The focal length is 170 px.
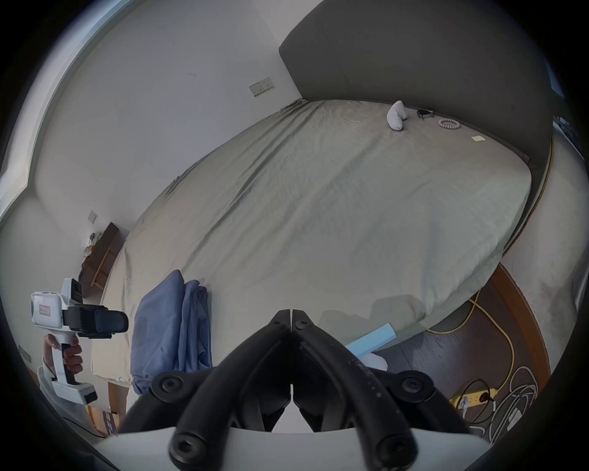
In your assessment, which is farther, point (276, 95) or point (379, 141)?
point (276, 95)

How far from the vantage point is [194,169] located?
1.058 metres

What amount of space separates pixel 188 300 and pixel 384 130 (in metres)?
0.532

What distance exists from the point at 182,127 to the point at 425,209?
61.52 inches

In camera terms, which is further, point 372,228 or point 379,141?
point 379,141

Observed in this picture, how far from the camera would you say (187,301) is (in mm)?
211

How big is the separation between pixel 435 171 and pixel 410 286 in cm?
20.1

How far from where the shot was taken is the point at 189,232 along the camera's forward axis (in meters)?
0.420

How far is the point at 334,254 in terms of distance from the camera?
0.204 m

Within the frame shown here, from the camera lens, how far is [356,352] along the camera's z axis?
0.121 m

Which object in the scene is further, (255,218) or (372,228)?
(255,218)

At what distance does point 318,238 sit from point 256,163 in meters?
0.396

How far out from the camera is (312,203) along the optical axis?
0.276 meters

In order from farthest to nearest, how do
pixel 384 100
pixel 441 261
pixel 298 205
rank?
pixel 384 100 > pixel 298 205 > pixel 441 261

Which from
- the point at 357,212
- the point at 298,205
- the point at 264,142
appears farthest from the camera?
the point at 264,142

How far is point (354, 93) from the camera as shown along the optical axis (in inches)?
22.10

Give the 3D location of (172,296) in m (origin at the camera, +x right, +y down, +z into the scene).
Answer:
(-0.182, 0.091, 0.209)

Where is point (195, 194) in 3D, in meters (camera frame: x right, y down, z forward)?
(-0.396, -0.164, 0.615)

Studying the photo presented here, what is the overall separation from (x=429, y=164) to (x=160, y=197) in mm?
1623

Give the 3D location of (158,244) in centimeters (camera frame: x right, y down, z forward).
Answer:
(-48.7, 3.0, 50.2)

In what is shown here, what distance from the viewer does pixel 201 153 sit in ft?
3.920

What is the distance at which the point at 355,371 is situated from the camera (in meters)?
0.044

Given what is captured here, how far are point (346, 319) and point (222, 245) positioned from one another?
254 mm
